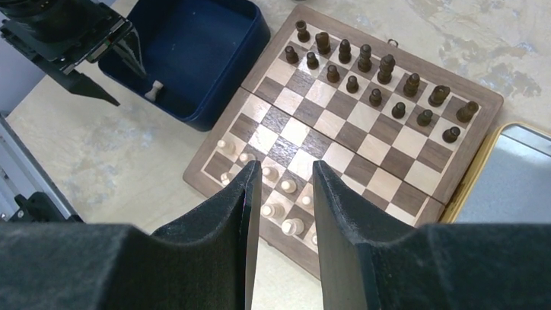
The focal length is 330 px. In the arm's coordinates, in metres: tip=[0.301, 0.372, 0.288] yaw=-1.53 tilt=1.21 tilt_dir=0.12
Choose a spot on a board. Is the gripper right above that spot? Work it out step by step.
Board: at (296, 121)
Going straight down, the gripper lands at: (334, 209)
Gap right in the picture ≈ -0.041 m
Gap up in the picture ≈ 0.106 m
Picture right, in the arm's axes = (cos(yaw), sin(yaw)) = (cos(-1.53), sin(-1.53)) = (0.041, -0.999)
Picture up, in the arm's axes = (-sin(yaw), cos(yaw)) = (0.999, 0.041)
Move = gap right · picture right + gap up · picture up = -0.041 · (0.041, -0.999) + 0.106 · (0.999, 0.041) = (0.104, 0.045) m
Target = tip + move = (0.301, 0.372) + (0.104, 0.045) = (0.405, 0.417) m
Distance to move = √(0.104² + 0.045²) = 0.113 m
Lined up (within 0.02 m)? 0.113 ≥ 0.02, so no
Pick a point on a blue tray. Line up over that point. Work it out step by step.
Blue tray: at (204, 32)
Going straight down, the gripper lands at: (334, 209)
Gap right in the picture ≈ -0.186 m
Gap up in the picture ≈ 0.266 m
Picture right, in the arm's axes = (cos(yaw), sin(yaw)) = (cos(-1.53), sin(-1.53)) = (0.041, -0.999)
Picture up, in the arm's axes = (-sin(yaw), cos(yaw)) = (0.999, 0.041)
Move = gap right · picture right + gap up · picture up = -0.186 · (0.041, -0.999) + 0.266 · (0.999, 0.041) = (0.258, 0.197) m
Target = tip + move = (0.301, 0.372) + (0.258, 0.197) = (0.559, 0.569) m
Distance to move = √(0.258² + 0.197²) = 0.325 m
Already lined up (within 0.02 m)? 0.325 ≥ 0.02, so no
